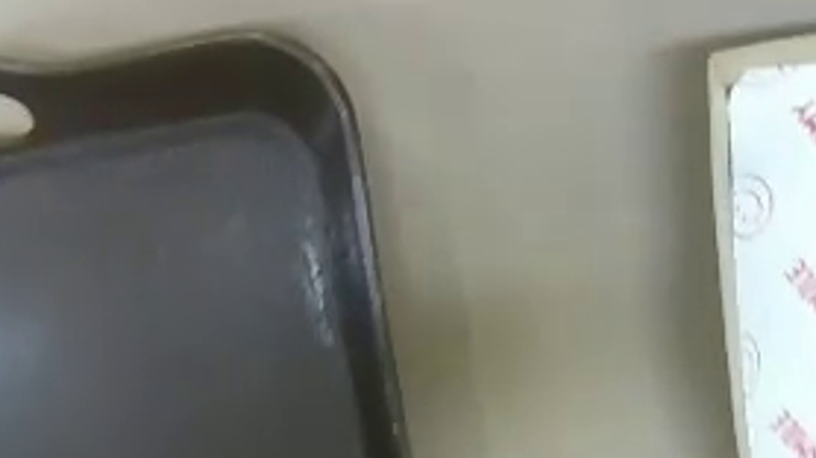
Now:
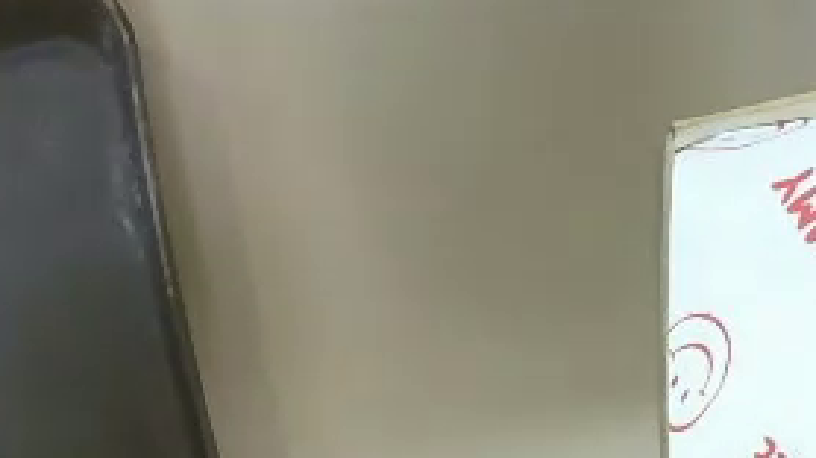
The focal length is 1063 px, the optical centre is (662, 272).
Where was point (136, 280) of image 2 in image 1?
[338, 406]
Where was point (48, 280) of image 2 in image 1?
[225, 403]
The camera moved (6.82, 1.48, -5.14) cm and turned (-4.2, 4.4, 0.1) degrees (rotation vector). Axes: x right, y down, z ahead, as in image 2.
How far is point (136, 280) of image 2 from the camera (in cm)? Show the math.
Same point in image 1: (338, 406)
Lens distortion: too large to triangulate
Depth by eye: about 34.0 cm
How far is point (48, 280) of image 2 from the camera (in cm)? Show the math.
Same point in image 1: (225, 403)
Lens distortion: too large to triangulate
Depth by eye: about 33.4 cm
